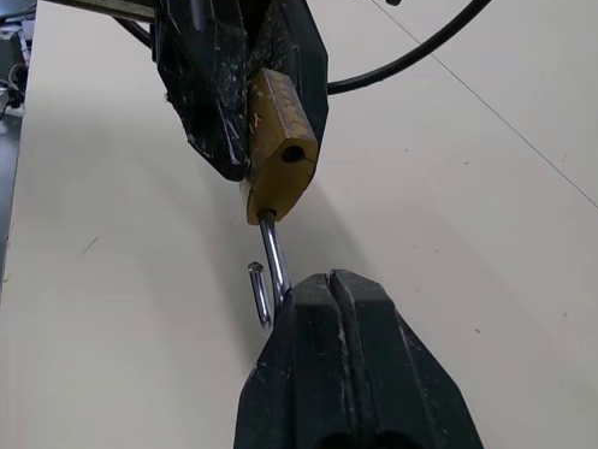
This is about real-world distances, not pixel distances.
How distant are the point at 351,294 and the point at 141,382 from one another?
155mm

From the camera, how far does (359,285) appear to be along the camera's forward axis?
0.263ft

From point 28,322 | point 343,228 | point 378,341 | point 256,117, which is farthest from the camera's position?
point 343,228

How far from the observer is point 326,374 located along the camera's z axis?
6.4 cm

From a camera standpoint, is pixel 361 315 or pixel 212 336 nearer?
pixel 361 315

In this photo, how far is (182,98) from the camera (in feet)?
0.348

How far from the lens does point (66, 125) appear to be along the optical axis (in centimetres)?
31.6

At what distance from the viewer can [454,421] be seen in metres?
0.061

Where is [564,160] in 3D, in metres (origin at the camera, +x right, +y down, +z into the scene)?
(0.200, -0.048, 0.364)

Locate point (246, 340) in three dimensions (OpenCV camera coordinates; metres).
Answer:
(-0.025, 0.054, 0.220)

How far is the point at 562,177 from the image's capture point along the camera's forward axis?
0.348 metres

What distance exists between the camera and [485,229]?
29.8 centimetres

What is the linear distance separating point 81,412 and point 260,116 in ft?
0.505

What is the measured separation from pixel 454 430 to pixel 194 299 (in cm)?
18.7

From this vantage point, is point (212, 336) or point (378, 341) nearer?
point (378, 341)

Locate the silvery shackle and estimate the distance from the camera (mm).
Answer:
(273, 252), 112 mm

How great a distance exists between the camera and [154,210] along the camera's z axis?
0.272 meters

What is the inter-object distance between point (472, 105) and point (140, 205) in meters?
0.287
